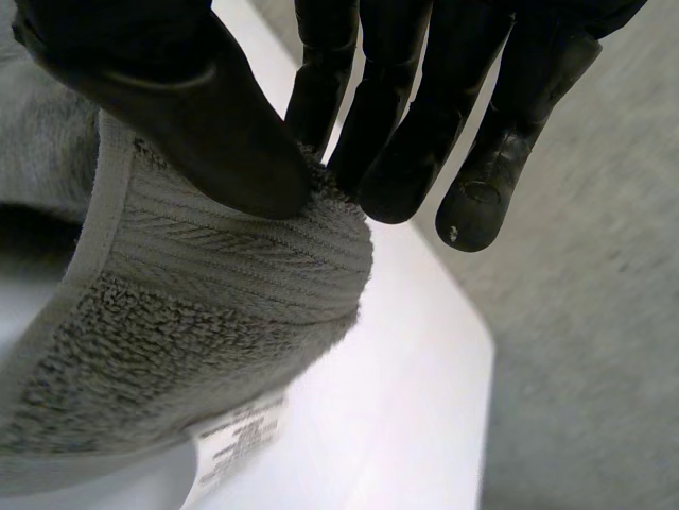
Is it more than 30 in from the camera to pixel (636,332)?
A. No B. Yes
A
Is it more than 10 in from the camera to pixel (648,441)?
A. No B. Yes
B
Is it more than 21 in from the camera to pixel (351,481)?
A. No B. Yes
A
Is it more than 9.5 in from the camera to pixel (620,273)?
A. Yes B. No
A
